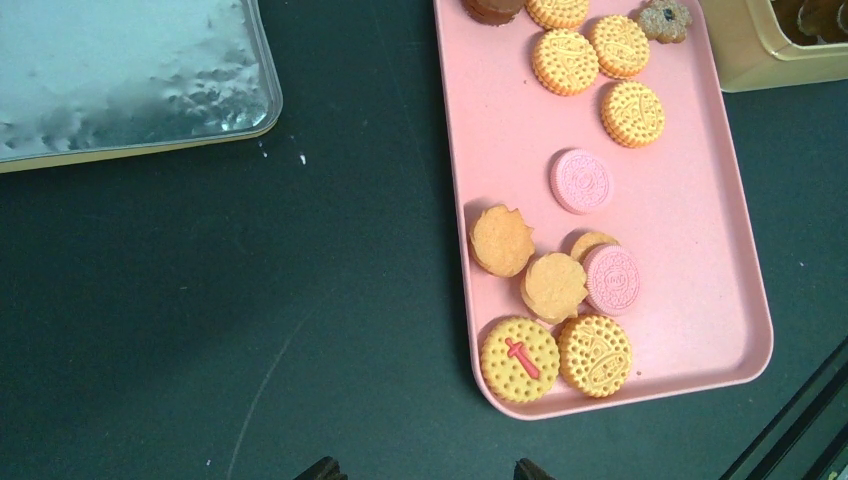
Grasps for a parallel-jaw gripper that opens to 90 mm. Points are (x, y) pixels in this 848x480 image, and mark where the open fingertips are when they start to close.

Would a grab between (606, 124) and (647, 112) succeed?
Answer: No

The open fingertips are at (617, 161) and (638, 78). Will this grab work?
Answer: No

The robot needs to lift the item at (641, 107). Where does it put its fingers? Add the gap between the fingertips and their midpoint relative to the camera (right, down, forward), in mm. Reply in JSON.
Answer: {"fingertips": [[582, 134], [668, 103]], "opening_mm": 83, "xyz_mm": [142, -89, 307]}

